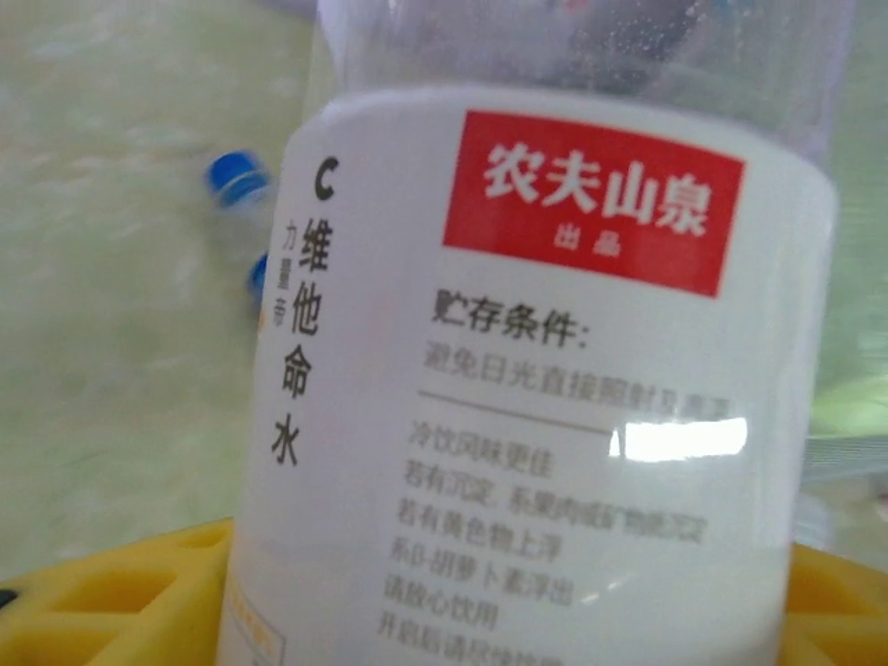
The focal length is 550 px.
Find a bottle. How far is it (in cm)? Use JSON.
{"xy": [557, 211], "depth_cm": 4.8}
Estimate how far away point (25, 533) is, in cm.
21.9
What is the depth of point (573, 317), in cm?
4.8
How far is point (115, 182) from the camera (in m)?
0.302
